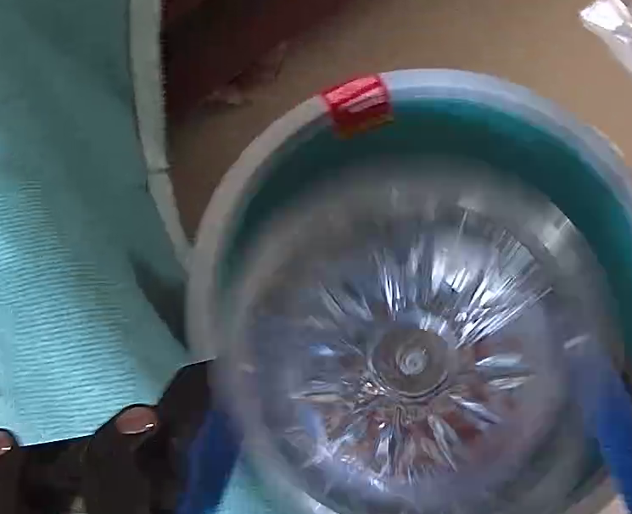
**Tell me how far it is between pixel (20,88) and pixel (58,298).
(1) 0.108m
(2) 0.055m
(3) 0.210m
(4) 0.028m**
1

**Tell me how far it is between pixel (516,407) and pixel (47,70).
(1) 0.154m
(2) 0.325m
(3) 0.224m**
2

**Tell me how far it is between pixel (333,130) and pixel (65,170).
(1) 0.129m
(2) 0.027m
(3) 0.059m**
1

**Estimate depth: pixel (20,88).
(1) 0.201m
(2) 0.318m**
1

